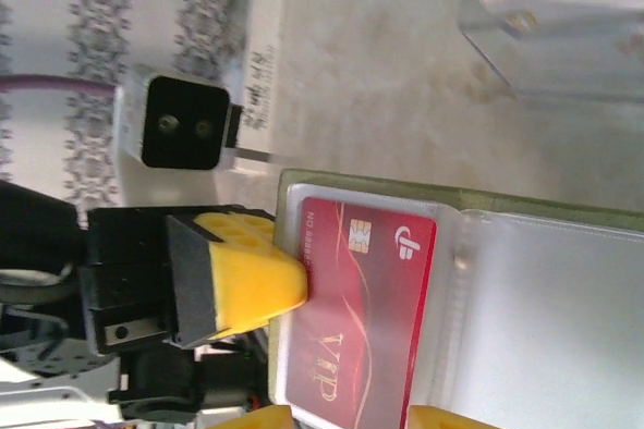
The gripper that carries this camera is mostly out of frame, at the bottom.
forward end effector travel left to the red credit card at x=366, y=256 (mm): 67
